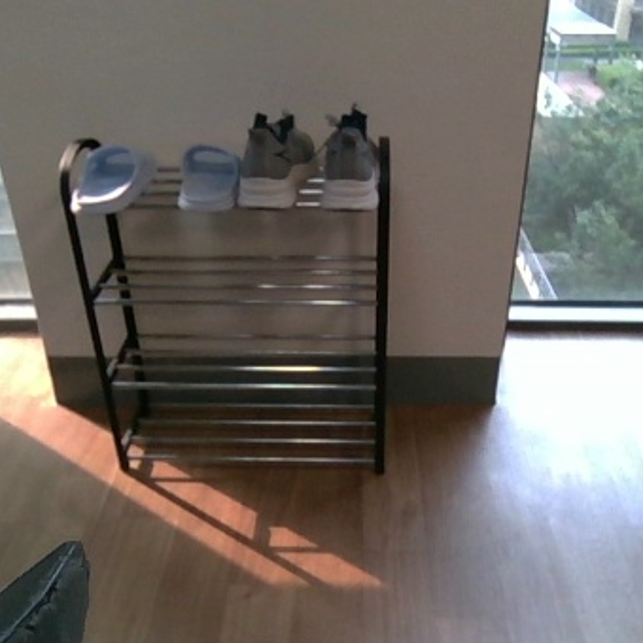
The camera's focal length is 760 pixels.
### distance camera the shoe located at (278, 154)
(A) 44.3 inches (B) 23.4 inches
A

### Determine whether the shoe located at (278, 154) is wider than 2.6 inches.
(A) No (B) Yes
B

